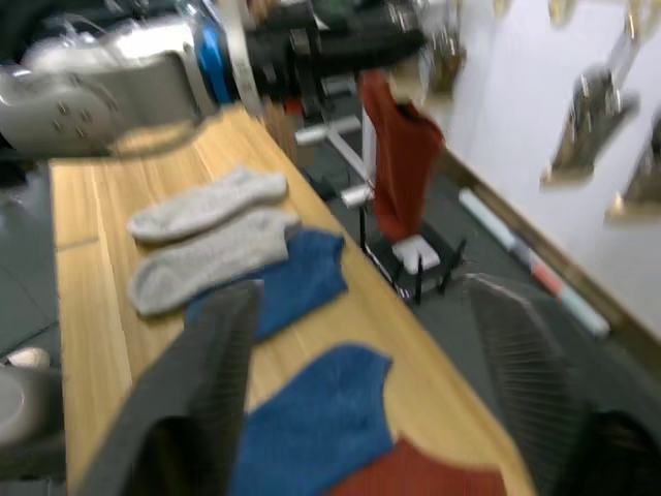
> Estimate the depth separation of the surface at <298, 290> relative to the surface at <375, 457>. Give it in centimeters.
roughly 10.8 cm
> depth from camera for the surface at <314, 291>
Give it in centimeters.
roughly 39.7 cm
> Camera-to-red sock @ <413, 474> range? Give it in centimeters.
roughly 28.4 cm
